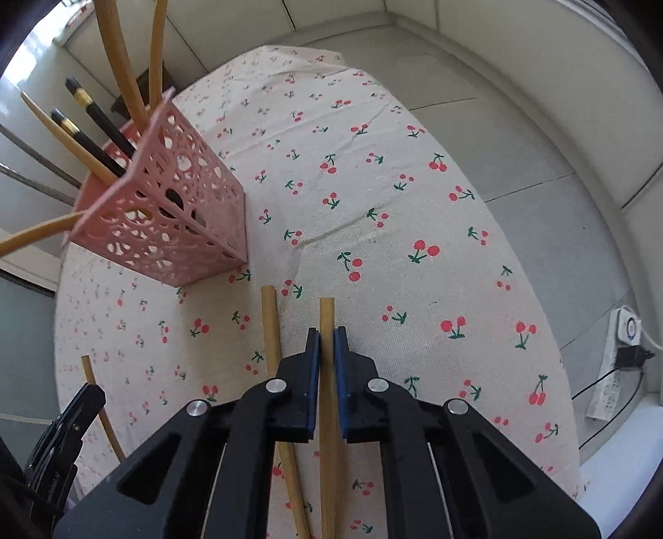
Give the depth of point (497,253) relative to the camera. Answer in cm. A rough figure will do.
12 centimeters.

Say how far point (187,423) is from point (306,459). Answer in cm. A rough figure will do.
9 centimeters.

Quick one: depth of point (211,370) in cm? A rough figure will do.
15 centimeters.

